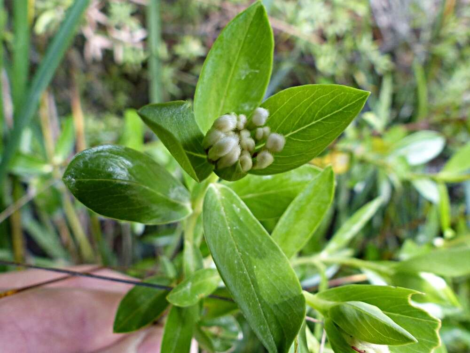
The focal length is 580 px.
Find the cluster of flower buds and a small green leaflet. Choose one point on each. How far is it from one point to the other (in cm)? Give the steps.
Cluster of flower buds: pixel (242, 140), depth ~ 13.3 cm
Small green leaflet: pixel (126, 185), depth ~ 14.1 cm
Gap across the image ~ 3.0 cm
Depth gap = 14.1 - 13.3 = 0.8 cm
Distance = sqrt(gap across the image**2 + depth gap**2) = sqrt(3.0**2 + 0.8**2) = 3.1 cm
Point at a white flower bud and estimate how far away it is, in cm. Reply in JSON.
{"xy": [222, 147], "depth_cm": 12.8}
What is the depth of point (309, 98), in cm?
13.3
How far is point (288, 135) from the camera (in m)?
0.137
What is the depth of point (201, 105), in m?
0.145
